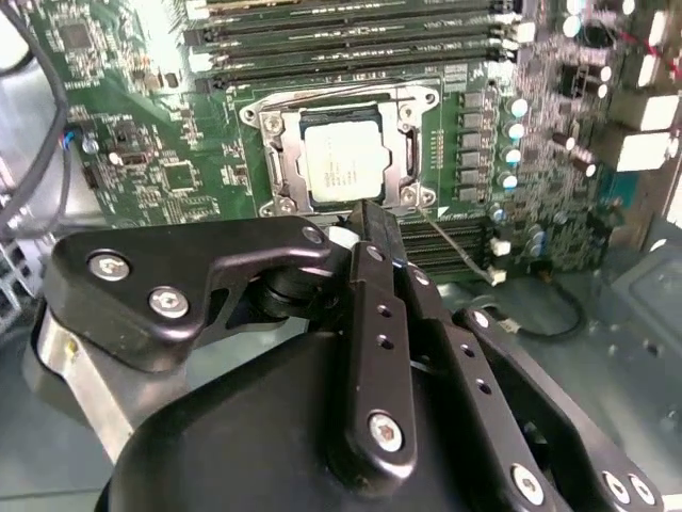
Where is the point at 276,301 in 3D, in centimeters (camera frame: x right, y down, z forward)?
(-1.6, 1.2, 10.7)

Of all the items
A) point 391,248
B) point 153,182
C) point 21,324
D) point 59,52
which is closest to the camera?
point 391,248

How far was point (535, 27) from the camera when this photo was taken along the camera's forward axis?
202mm

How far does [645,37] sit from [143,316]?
24.4 centimetres

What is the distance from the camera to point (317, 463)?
6.1 centimetres

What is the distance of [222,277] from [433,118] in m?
0.172

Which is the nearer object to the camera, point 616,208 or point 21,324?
point 616,208

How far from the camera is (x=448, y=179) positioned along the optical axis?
0.241m

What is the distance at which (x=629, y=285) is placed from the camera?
0.216m

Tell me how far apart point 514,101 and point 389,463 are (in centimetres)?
20.5

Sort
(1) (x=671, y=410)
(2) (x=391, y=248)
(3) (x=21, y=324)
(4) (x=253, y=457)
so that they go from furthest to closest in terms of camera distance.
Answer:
(3) (x=21, y=324), (1) (x=671, y=410), (2) (x=391, y=248), (4) (x=253, y=457)

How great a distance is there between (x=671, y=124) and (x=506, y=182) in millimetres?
78

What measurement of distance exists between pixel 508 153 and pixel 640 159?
6.2 cm

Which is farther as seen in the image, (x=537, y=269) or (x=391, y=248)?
(x=537, y=269)

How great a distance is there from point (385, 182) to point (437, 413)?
0.549 feet

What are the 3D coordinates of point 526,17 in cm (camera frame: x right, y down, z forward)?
(8.4, -10.5, 18.6)

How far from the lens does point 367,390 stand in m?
0.068

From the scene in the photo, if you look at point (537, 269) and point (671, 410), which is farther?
point (537, 269)

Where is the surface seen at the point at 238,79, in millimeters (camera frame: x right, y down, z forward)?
(-50, -85, 207)

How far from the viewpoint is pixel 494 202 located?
9.82 inches

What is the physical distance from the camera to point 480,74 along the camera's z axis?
0.696ft

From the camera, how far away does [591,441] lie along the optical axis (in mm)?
85

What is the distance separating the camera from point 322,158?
0.224 m
